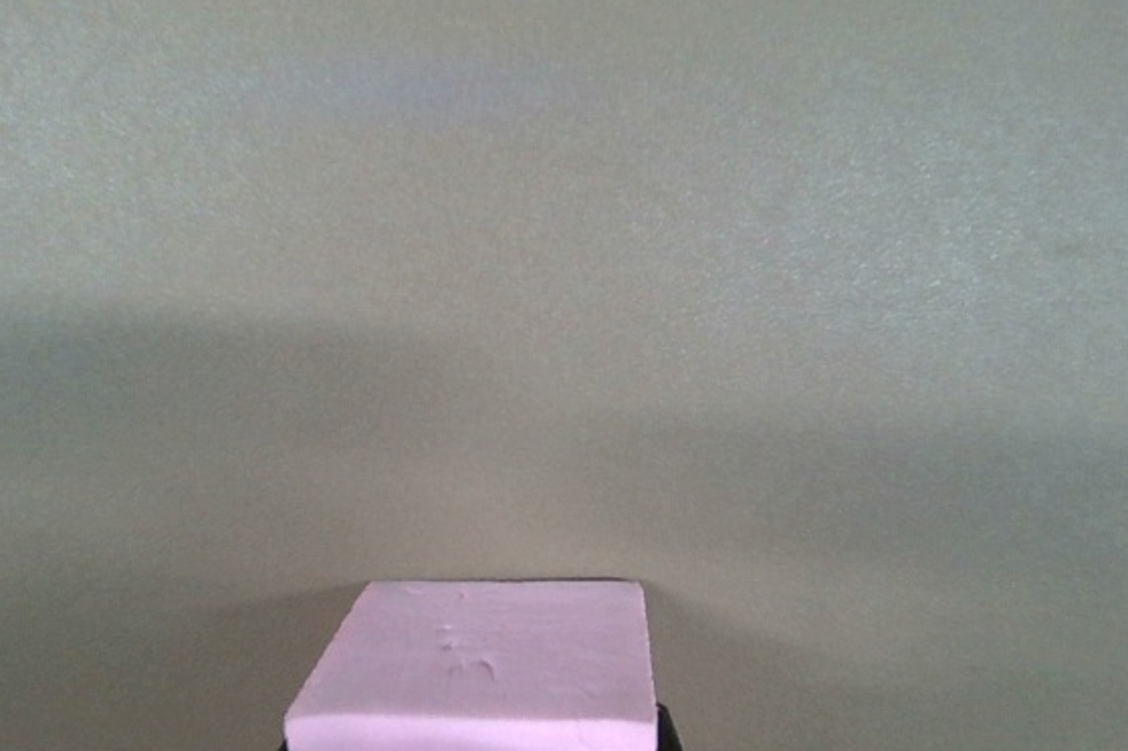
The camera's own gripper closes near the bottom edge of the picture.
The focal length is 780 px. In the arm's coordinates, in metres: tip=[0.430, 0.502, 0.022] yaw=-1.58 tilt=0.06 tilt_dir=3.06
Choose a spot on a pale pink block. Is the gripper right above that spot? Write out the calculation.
Pale pink block: pixel (477, 721)
Going straight down, the gripper lands at: (485, 735)
Offset right in the image ≈ 0.002 m
Offset up in the image ≈ 0.025 m
Image right, in the arm's axes = (cos(yaw), sin(yaw)) = (cos(-1.58), sin(-1.58)) = (-0.009, -1.000)
Image up, in the arm's axes = (-sin(yaw), cos(yaw)) = (1.000, -0.009)
Move = offset right · image right + offset up · image up = 0.002 · (-0.009, -1.000) + 0.025 · (1.000, -0.009) = (0.025, -0.002) m
New position = tip + move = (0.430, 0.502) + (0.025, -0.002) = (0.455, 0.500) m
Length of the move = √(0.025² + (-0.002)²) = 0.025 m
Lined up (within 0.02 m)? 0.025 ≥ 0.02, so no
